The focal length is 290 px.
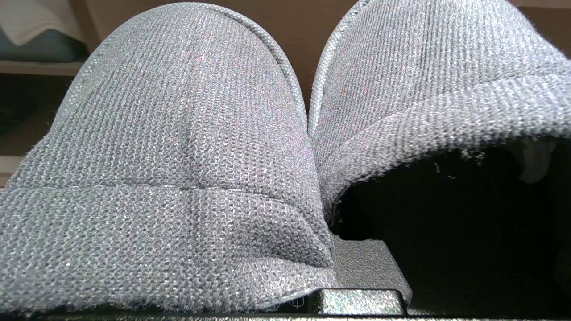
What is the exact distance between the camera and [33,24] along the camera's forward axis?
605 mm
